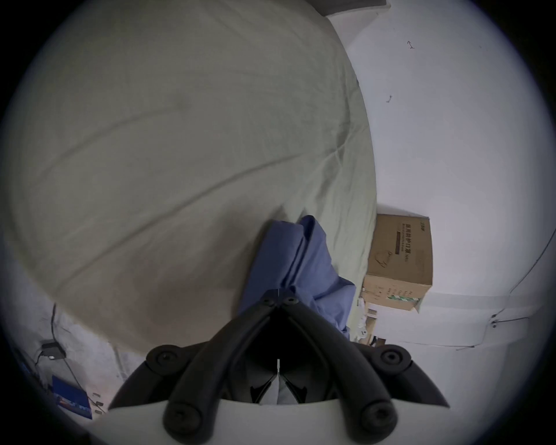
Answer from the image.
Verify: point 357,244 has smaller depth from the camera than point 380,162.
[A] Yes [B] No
A
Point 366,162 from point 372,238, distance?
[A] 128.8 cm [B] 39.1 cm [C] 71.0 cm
C
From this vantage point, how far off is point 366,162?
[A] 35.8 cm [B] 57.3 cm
B
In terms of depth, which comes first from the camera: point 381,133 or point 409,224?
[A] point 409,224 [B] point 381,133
B
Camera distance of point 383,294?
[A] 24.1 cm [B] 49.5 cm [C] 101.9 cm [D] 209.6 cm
C
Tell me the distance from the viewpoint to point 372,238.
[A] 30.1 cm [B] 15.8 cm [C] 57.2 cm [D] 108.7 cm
D
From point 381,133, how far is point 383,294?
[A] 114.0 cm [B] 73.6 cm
A
